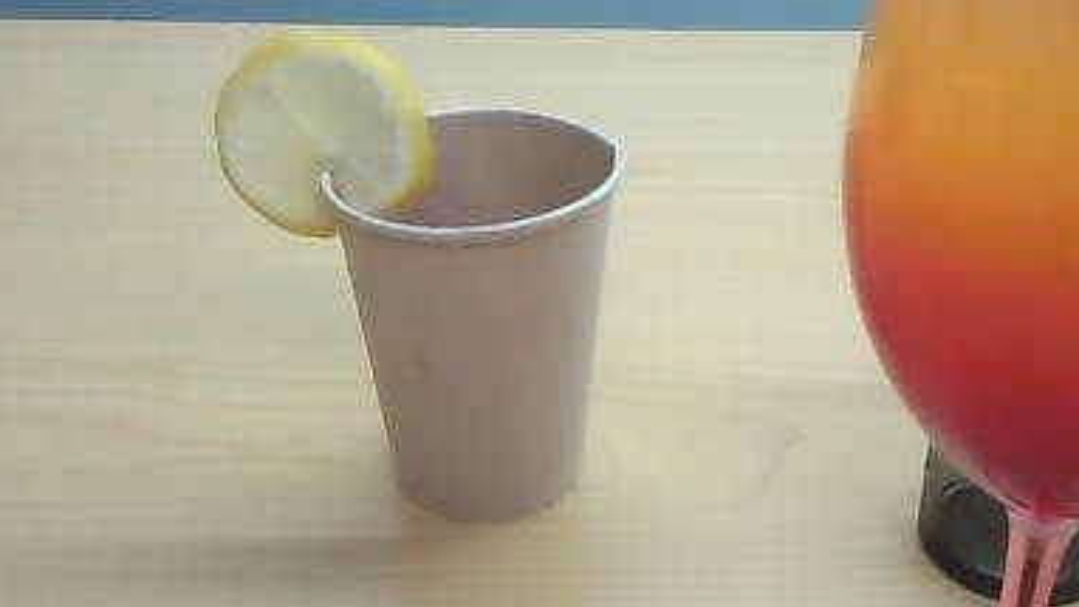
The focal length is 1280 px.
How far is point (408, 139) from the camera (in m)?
0.317
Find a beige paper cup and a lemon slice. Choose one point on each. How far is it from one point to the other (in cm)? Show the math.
Beige paper cup: pixel (475, 280), depth ≈ 29.9 cm
Lemon slice: pixel (317, 103), depth ≈ 31.6 cm
Offset across the image ≈ 6.0 cm
Depth offset = 31.6 - 29.9 = 1.7 cm
Distance = √(offset across the image² + depth offset²) = √(6.0² + 1.7²) = 6.2 cm
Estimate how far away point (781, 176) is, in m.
0.541
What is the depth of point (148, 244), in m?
0.483
